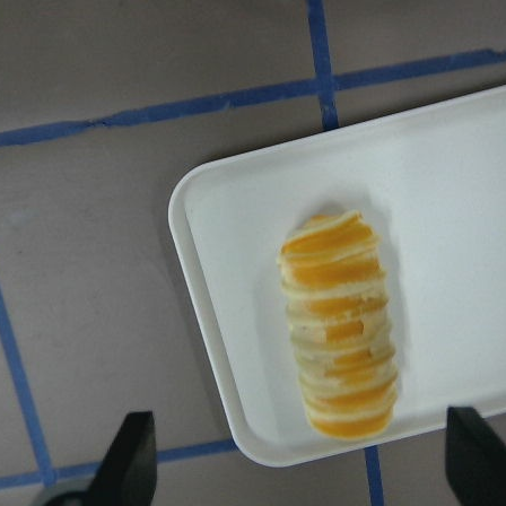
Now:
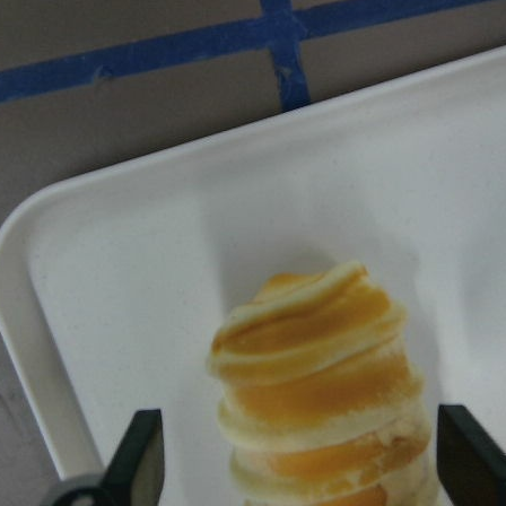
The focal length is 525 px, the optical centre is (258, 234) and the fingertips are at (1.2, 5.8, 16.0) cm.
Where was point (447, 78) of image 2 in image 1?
[413, 117]
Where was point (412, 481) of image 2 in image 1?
[376, 320]
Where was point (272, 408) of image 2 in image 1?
[310, 278]
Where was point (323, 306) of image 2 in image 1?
[338, 232]
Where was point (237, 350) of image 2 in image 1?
[295, 251]
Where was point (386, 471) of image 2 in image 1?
[364, 313]
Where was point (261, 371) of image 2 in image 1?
[306, 260]
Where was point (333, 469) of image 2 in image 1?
[338, 309]
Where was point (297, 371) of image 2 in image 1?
[323, 261]
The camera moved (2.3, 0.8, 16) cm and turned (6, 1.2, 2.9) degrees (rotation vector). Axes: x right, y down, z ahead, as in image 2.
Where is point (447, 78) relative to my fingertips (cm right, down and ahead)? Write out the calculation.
Match in image 1: (413, 117)
Lens distortion: small
With the camera's turn undone = (413, 117) rotated by (-6, -1.2, -2.9) degrees = (394, 167)
Disparity in y = 167 − 78 = 89 px
Pixels from centre = 167 − 234 = -67 px
Depth = (focal length × move down − pixels from centre × move ahead) / disparity = (525 × 0.8 − (-67) × 16) / 89 = (420 − (-1072)) / 89 = 1492 / 89 = 16.8 cm
Right of the camera = (x − centre x) × depth / focal length = (447 − 258) × 16.8 / 525 = 6.0 cm
Down from the camera = (y − centre y) × depth / focal length = (78 − 234) × 16.8 / 525 = -5.0 cm
Offset = (right, down, depth) − fingertips = (6.0, -5.0, 16.8) − (1.2, 5.8, 16.0) = (4.8, -10.8, 0.8) cm
Between the fingers? no
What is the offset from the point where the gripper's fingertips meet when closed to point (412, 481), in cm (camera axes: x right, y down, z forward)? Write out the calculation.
Match in image 1: (376, 320)
Lens distortion: small
With the camera's turn undone = (376, 320) rotated by (-6, -1.2, -2.9) degrees = (373, 371)
Disparity in y = 371 − 481 = -110 px
Pixels from centre = 371 − 234 = 137 px
Depth = (focal length × move down − pixels from centre × move ahead) / disparity = (525 × 0.8 − 137 × 16) / (-110) = (420 − 2192) / (-110) = -1772 / (-110) = 16.1 cm
Right of the camera = (x − centre x) × depth / focal length = (412 − 258) × 16.1 / 525 = 4.7 cm
Down from the camera = (y − centre y) × depth / focal length = (481 − 234) × 16.1 / 525 = 7.6 cm
Offset = (right, down, depth) − fingertips = (4.7, 7.6, 16.1) − (1.2, 5.8, 16.0) = (3.5, 1.8, 0.1) cm
Between the fingers? no
